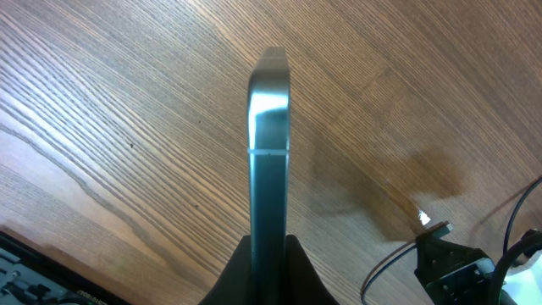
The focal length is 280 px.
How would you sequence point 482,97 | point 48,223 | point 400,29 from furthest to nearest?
1. point 48,223
2. point 482,97
3. point 400,29

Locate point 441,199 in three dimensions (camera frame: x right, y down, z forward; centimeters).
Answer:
(22.0, 6.0, 35.2)

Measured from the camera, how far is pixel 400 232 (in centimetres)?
36.4

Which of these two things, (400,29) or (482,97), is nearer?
(400,29)

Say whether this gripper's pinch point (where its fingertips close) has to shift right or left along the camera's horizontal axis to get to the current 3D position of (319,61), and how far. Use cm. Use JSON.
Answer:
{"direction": "right", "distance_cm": 5.3}

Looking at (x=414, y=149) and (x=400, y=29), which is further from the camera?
(x=414, y=149)

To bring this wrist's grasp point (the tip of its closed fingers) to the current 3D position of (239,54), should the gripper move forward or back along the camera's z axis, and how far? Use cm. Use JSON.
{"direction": "forward", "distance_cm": 19.6}

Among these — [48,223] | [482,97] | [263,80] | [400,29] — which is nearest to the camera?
[263,80]

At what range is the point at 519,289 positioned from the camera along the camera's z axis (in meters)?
0.260

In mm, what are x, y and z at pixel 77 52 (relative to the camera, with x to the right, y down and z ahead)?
(-202, -105, 283)

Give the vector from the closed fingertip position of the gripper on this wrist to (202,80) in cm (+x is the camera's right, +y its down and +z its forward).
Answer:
(-7.3, -11.3, 20.2)

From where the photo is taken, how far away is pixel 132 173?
324 mm

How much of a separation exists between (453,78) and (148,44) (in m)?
0.336

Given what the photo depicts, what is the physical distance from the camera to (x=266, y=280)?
7.4 cm

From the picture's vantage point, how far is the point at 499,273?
0.836 ft

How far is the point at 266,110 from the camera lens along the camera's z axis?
6.2cm

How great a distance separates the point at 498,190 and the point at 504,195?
0.013 meters

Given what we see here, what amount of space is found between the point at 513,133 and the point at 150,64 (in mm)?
430

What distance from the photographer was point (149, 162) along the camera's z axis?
0.321m

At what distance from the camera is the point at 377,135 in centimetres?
32.4

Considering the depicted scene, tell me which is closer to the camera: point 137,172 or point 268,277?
point 268,277

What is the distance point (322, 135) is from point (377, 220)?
0.454 ft

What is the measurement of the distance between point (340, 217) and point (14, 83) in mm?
400

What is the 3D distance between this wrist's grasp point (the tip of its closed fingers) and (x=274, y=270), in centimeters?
2.2

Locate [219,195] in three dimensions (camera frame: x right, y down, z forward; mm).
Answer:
(-63, 51, 337)

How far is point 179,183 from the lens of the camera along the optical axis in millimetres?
330

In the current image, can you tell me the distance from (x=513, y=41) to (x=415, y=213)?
223 millimetres
